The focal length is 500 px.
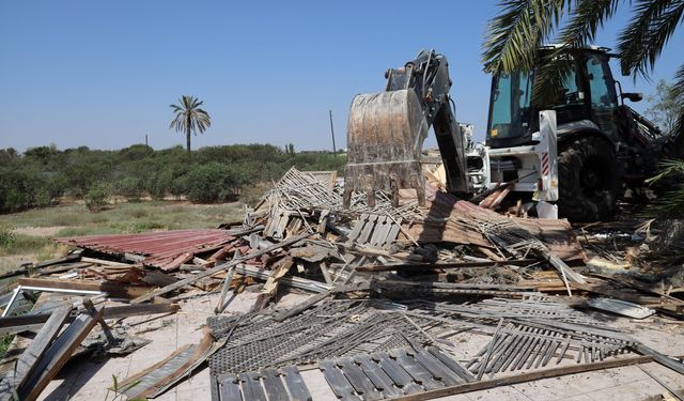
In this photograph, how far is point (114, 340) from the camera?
19.3 feet

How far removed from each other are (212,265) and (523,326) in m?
5.84

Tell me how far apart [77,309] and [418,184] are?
203 inches

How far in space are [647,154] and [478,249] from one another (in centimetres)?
610

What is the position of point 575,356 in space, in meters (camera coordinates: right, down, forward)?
(2.33, 1.56, 5.02)

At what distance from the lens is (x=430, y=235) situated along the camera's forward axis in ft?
29.3

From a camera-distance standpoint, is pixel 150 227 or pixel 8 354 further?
pixel 150 227

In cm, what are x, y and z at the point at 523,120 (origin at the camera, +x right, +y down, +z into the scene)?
(365, -161, 1012)

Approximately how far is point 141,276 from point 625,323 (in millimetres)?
7288

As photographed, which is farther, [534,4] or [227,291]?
[227,291]

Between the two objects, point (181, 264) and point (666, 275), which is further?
point (181, 264)

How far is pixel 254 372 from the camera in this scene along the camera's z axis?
490 cm

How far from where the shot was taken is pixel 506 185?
1058 centimetres

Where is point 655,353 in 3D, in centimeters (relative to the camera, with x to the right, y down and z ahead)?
(302, 147, 485)

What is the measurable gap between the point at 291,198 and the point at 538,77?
5758 mm

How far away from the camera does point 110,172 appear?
39.2 m

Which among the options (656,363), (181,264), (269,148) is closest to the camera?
(656,363)

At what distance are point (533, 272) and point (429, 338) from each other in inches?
125

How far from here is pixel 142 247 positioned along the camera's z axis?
33.3ft

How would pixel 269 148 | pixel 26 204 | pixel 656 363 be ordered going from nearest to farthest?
pixel 656 363 → pixel 26 204 → pixel 269 148

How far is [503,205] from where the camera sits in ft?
35.6

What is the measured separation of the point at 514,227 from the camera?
8812 millimetres

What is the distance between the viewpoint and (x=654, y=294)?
21.5 ft
